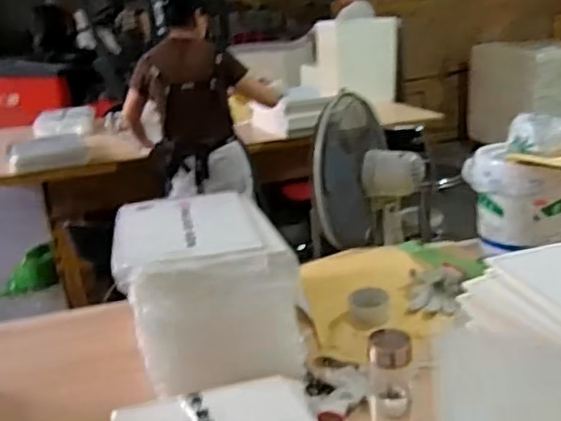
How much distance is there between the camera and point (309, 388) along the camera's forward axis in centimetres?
109.6

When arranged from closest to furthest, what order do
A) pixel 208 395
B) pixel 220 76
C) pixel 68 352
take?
pixel 208 395 → pixel 68 352 → pixel 220 76

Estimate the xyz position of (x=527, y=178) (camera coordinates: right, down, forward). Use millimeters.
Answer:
(565, -73, 1461)

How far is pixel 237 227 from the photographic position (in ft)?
4.160

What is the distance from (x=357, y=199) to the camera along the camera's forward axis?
1.728 m

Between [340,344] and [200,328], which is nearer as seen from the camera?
[200,328]

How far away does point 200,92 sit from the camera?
2.491 m

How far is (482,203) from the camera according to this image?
154.8 cm

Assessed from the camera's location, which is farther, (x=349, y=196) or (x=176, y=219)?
(x=349, y=196)

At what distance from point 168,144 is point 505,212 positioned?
1.517m

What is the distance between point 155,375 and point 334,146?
80.8 centimetres

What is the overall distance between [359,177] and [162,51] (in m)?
1.182

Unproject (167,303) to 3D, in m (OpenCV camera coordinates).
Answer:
(-0.193, 0.159, 1.082)

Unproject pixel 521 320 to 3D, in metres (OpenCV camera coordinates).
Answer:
(0.238, 0.109, 0.622)

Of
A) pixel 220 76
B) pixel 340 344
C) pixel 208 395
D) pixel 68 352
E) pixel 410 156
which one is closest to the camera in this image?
pixel 208 395

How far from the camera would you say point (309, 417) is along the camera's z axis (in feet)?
3.150

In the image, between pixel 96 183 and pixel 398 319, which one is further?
pixel 96 183

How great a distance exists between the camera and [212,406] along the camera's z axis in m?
0.997

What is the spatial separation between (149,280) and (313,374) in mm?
339

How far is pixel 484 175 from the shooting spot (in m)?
1.518

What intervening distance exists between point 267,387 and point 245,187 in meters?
1.681

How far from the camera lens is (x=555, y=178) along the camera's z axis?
145.1 cm

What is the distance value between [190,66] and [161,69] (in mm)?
120
